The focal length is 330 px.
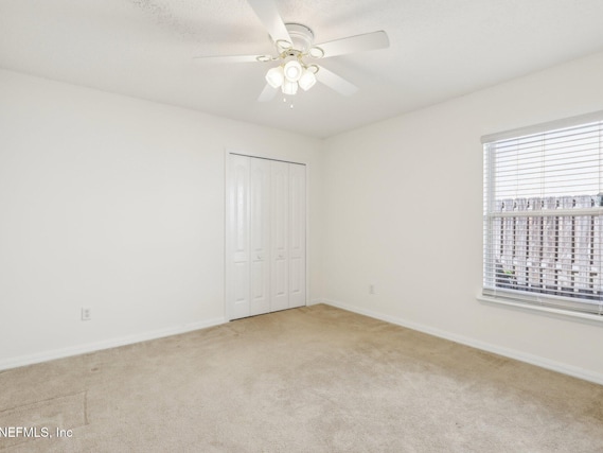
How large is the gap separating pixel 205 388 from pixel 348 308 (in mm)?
2631

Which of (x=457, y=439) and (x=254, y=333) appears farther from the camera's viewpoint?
(x=254, y=333)

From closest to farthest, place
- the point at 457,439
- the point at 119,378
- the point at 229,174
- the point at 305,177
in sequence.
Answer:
the point at 457,439
the point at 119,378
the point at 229,174
the point at 305,177

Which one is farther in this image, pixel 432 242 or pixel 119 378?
pixel 432 242

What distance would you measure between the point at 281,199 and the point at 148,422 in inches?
123

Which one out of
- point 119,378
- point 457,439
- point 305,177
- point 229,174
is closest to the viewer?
point 457,439

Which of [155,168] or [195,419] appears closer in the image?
[195,419]

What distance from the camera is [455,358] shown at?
10.0 feet

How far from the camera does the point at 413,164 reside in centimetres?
387

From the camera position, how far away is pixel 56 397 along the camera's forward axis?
2.29 meters

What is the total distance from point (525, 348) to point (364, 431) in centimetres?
192

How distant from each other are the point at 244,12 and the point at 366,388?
2725mm

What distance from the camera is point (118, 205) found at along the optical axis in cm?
330

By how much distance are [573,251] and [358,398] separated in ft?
6.96

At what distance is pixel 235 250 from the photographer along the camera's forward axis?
4.18m

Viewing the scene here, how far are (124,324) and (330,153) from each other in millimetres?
3520

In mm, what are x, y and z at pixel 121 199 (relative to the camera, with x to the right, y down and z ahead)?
(-1850, -272, 3320)

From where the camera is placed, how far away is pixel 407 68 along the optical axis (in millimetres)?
2801

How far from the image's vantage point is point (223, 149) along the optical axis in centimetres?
404

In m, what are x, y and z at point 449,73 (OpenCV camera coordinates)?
(1.30, -1.34, 2.91)

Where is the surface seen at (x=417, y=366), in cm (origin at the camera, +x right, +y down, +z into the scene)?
(100, 121, 287)

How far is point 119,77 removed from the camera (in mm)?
2937

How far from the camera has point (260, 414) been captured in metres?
2.13
